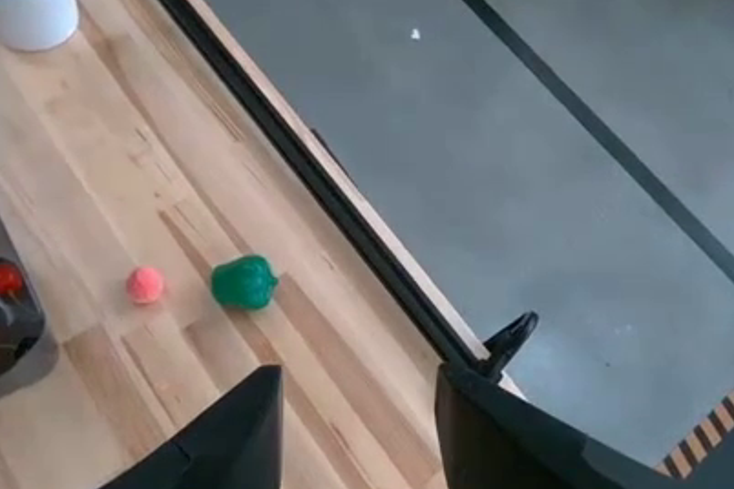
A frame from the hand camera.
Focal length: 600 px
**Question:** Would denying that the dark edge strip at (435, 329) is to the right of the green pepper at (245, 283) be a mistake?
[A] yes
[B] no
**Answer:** [A] yes

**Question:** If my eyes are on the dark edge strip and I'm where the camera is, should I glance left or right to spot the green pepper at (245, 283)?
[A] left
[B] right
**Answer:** [A] left

